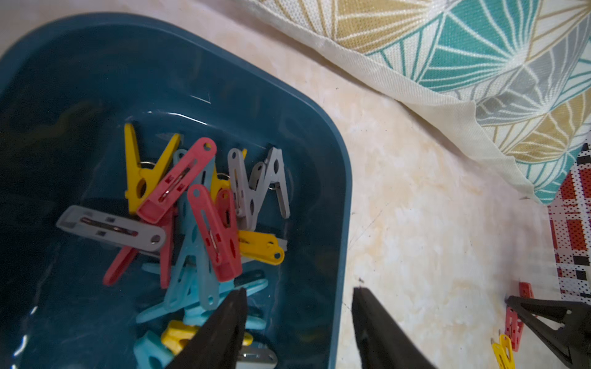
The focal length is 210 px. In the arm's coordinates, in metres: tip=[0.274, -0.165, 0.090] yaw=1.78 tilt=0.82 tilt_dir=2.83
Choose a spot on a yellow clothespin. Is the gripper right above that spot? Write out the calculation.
Yellow clothespin: at (144, 178)
Where the gripper would land: (252, 272)
Offset right in the image ~ -0.075 m
Offset up in the image ~ 0.060 m
Image right, in the arm's axes = (cos(yaw), sin(yaw)) = (cos(1.78), sin(1.78)) = (-0.208, 0.978)
Image up, in the arm's axes = (-sin(yaw), cos(yaw)) = (-0.978, -0.208)
Move = offset right * image right + offset up * image up = -0.075 * (-0.208, 0.978) + 0.060 * (-0.978, -0.208) = (-0.043, -0.086) m
Target = tip + move = (0.274, -0.165) + (-0.043, -0.086) = (0.231, -0.251) m
Length of the move = sqrt((-0.043)**2 + (-0.086)**2) = 0.096 m
Lined up (within 0.02 m)? 0.096 >= 0.02, so no
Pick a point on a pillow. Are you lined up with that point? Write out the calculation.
Pillow: at (485, 64)
Where the gripper would land: (252, 272)
Offset right in the image ~ 0.138 m
Offset up in the image ~ 0.143 m
Image right, in the arm's axes = (cos(yaw), sin(yaw)) = (cos(1.78), sin(1.78)) = (-0.208, 0.978)
Image up, in the arm's axes = (-sin(yaw), cos(yaw)) = (-0.978, -0.208)
Move = offset right * image right + offset up * image up = 0.138 * (-0.208, 0.978) + 0.143 * (-0.978, -0.208) = (-0.169, 0.105) m
Target = tip + move = (0.274, -0.165) + (-0.169, 0.105) = (0.105, -0.060) m
Length of the move = sqrt((-0.169)**2 + 0.105**2) = 0.199 m
Lined up (within 0.02 m)? 0.199 >= 0.02, so no
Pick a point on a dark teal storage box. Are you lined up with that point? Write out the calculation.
Dark teal storage box: at (97, 71)
Where the gripper would land: (252, 272)
Offset right in the image ~ -0.096 m
Offset up in the image ~ 0.103 m
Image right, in the arm's axes = (cos(yaw), sin(yaw)) = (cos(1.78), sin(1.78)) = (-0.208, 0.978)
Image up, in the arm's axes = (-sin(yaw), cos(yaw)) = (-0.978, -0.208)
Move = offset right * image right + offset up * image up = -0.096 * (-0.208, 0.978) + 0.103 * (-0.978, -0.208) = (-0.081, -0.115) m
Target = tip + move = (0.274, -0.165) + (-0.081, -0.115) = (0.193, -0.280) m
Length of the move = sqrt((-0.081)**2 + (-0.115)**2) = 0.141 m
Lined up (within 0.02 m)? 0.141 >= 0.02, so no
